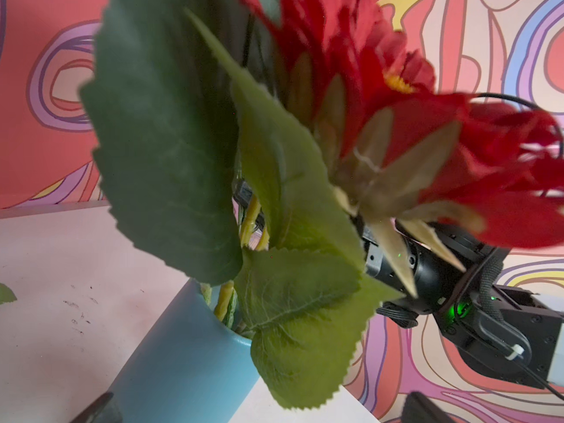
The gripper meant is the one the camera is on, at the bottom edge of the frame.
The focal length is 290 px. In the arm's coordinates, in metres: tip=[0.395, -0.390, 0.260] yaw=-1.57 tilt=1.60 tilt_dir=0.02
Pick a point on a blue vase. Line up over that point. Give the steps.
Blue vase: at (187, 376)
Going straight down, the gripper lands: below the picture
Gap right in the picture ≈ -0.006 m
Gap up in the picture ≈ 0.060 m
Picture right, in the arm's axes = (cos(yaw), sin(yaw)) = (cos(-1.57), sin(-1.57)) = (0.001, -1.000)
Picture up, in the arm's axes = (-sin(yaw), cos(yaw)) = (1.000, 0.001)
Move = gap right × picture right + gap up × picture up = -0.006 × (0.001, -1.000) + 0.060 × (1.000, 0.001) = (0.060, 0.006) m
Goal = tip + move = (0.395, -0.390) + (0.060, 0.006) = (0.455, -0.384) m
Length of the move = √(0.060² + 0.006²) = 0.060 m
Already lined up (within 0.02 m)? 0.060 ≥ 0.02, so no
